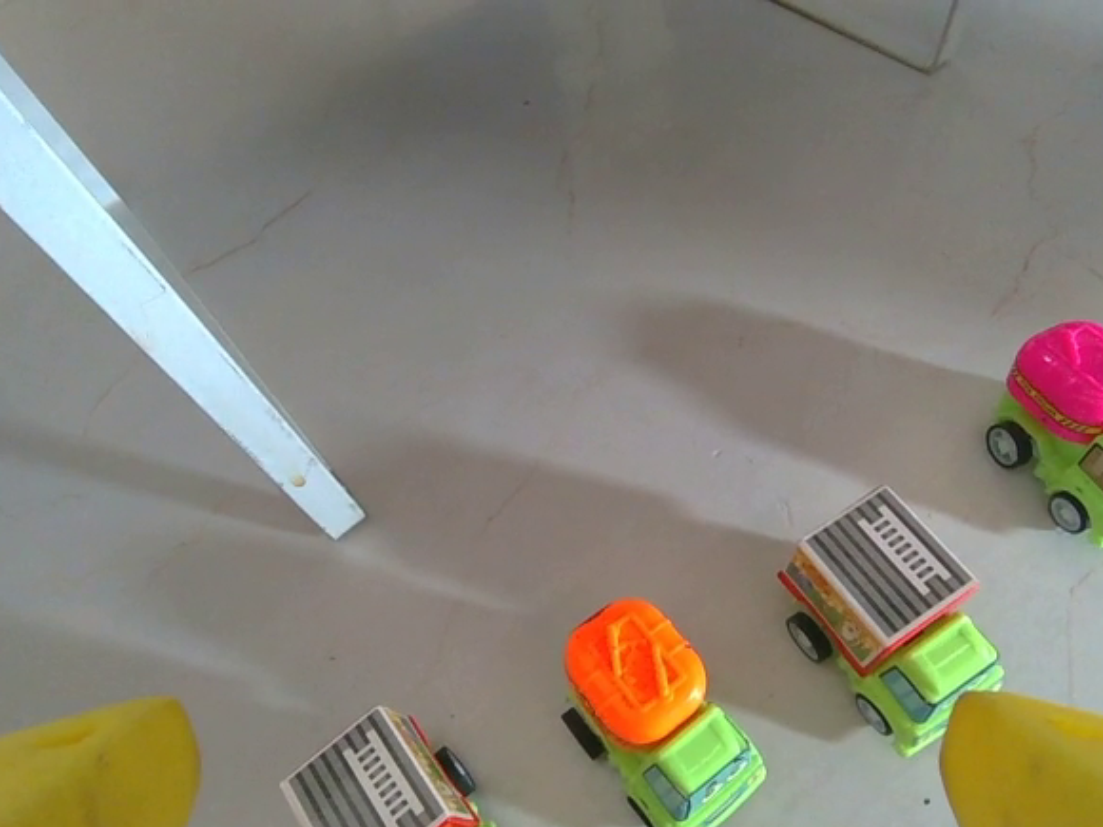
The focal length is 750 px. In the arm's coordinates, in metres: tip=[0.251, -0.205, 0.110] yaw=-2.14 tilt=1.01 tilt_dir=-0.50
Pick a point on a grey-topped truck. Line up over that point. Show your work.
Grey-topped truck: pixel (392, 807)
Spot straight below the gripper: (612, 819)
Offset right in the image ≈ -0.042 m
Offset up in the image ≈ -0.002 m
Image right, in the arm's axes = (cos(yaw), sin(yaw)) = (cos(-2.14), sin(-2.14)) = (-0.539, -0.842)
Image up, in the arm's axes = (-sin(yaw), cos(yaw)) = (0.842, -0.539)
Move = offset right × image right + offset up × image up = -0.042 × (-0.539, -0.842) + (-0.002) × (0.842, -0.539) = (0.021, 0.036) m
Goal = tip + move = (0.251, -0.205) + (0.021, 0.036) = (0.272, -0.169) m
Distance to move = √(0.021² + 0.036²) = 0.042 m
Lined up before moving (within 0.02 m)? 0.042 ≥ 0.02, so no
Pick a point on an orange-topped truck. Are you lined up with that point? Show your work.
Orange-topped truck: pixel (649, 694)
Spot straight below the gripper: (612, 819)
Offset right in the image ≈ 0.011 m
Offset up in the image ≈ 0.019 m
Image right, in the arm's axes = (cos(yaw), sin(yaw)) = (cos(-2.14), sin(-2.14)) = (-0.539, -0.842)
Image up, in the arm's axes = (-sin(yaw), cos(yaw)) = (0.842, -0.539)
Move = offset right × image right + offset up × image up = 0.011 × (-0.539, -0.842) + 0.019 × (0.842, -0.539) = (0.010, -0.020) m
Goal = tip + move = (0.251, -0.205) + (0.010, -0.020) = (0.261, -0.225) m
Distance to move = √(0.010² + (-0.020)²) = 0.022 m
Lined up (within 0.02 m)? 0.022 ≥ 0.02, so no
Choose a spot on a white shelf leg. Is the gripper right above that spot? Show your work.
White shelf leg: pixel (135, 286)
Spot straight below the gripper: (612, 819)
Offset right in the image ≈ -0.076 m
Offset up in the image ≈ 0.076 m
Image right, in the arm's axes = (cos(yaw), sin(yaw)) = (cos(-2.14), sin(-2.14)) = (-0.539, -0.842)
Image up, in the arm's axes = (-sin(yaw), cos(yaw)) = (0.842, -0.539)
Move = offset right × image right + offset up × image up = -0.076 × (-0.539, -0.842) + 0.076 × (0.842, -0.539) = (0.105, 0.023) m
Goal = tip + move = (0.251, -0.205) + (0.105, 0.023) = (0.356, -0.182) m
Distance to move = √(0.105² + 0.023²) = 0.107 m
Lined up (within 0.02 m)? 0.107 ≥ 0.02, so no
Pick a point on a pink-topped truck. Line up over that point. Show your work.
Pink-topped truck: pixel (1088, 409)
Spot straight below the gripper: (612, 819)
Offset right in the image ≈ 0.119 m
Offset up in the image ≈ 0.082 m
Image right, in the arm's axes = (cos(yaw), sin(yaw)) = (cos(-2.14), sin(-2.14)) = (-0.539, -0.842)
Image up, in the arm's axes = (-sin(yaw), cos(yaw)) = (0.842, -0.539)
Move = offset right × image right + offset up × image up = 0.119 × (-0.539, -0.842) + 0.082 × (0.842, -0.539) = (0.005, -0.144) m
Goal = tip + move = (0.251, -0.205) + (0.005, -0.144) = (0.256, -0.349) m
Distance to move = √(0.005² + (-0.144)²) = 0.144 m
Lined up before moving (within 0.02 m)? 0.144 ≥ 0.02, so no
